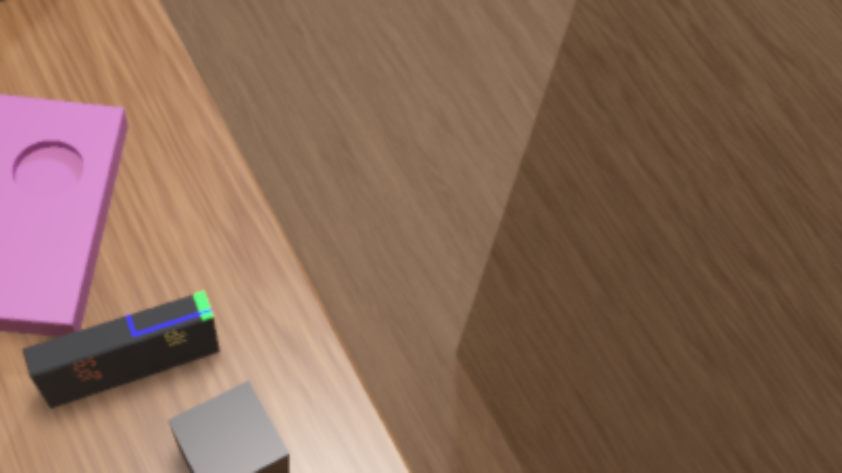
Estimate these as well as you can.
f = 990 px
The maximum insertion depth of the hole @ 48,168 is 0.6 centimetres.
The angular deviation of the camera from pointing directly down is 31 deg.
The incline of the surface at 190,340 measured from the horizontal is 90 deg.
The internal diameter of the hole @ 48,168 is 3.3 centimetres.
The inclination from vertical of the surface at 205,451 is 90 deg.
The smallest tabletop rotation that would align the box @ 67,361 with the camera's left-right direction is 23 deg.
